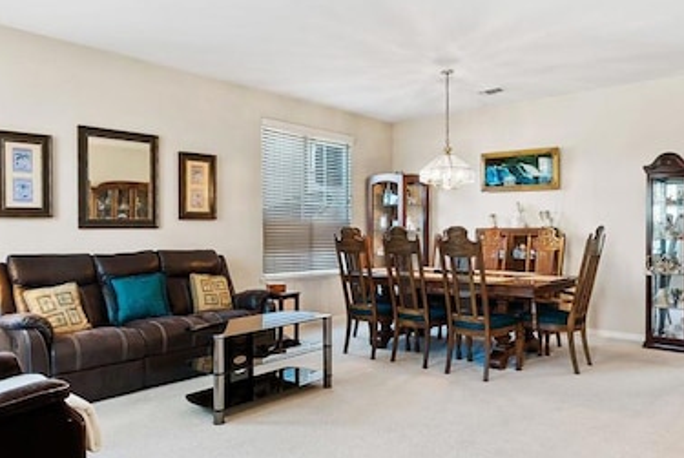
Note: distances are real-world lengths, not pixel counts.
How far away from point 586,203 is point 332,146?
10.1ft

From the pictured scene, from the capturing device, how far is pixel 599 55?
4.84 m

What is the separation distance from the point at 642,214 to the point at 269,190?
4.01 metres

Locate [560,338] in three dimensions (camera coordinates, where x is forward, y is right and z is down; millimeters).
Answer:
(5692, 2275, 1135)

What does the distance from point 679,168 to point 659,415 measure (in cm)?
278

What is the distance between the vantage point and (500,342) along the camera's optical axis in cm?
515

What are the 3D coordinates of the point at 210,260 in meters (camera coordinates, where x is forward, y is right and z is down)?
(5.32, -1.23, 0.29)

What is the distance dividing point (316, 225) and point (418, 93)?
197cm

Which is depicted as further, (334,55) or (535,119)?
(535,119)

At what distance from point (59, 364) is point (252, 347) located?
1216 mm

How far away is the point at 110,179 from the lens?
4.97m

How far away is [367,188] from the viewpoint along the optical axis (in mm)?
7360

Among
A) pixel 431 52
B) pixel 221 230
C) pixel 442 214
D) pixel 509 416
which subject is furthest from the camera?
pixel 442 214

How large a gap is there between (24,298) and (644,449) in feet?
13.3

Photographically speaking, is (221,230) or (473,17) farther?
(221,230)

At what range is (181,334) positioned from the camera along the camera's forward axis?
13.9 feet

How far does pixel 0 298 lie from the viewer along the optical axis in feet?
13.1

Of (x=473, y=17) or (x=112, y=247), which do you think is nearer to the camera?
(x=473, y=17)

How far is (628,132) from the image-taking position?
581 cm

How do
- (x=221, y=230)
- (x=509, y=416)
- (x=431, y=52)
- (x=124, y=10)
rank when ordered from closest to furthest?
1. (x=509, y=416)
2. (x=124, y=10)
3. (x=431, y=52)
4. (x=221, y=230)

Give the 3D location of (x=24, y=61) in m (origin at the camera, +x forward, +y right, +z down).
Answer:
(4.46, -2.45, -1.30)

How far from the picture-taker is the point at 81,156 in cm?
478

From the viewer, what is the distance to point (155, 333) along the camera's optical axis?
4.13 m
